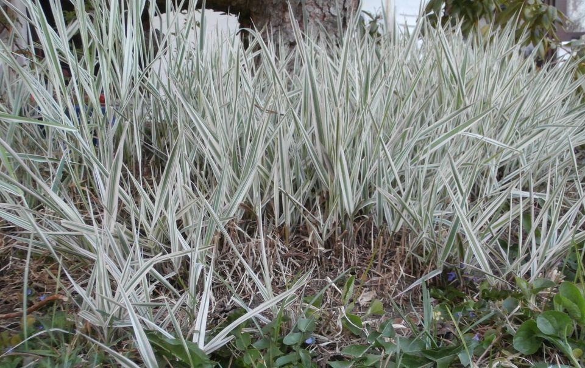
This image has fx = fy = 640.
- the rounded green leaf near x=555, y=323 z-depth: 0.655 meters.
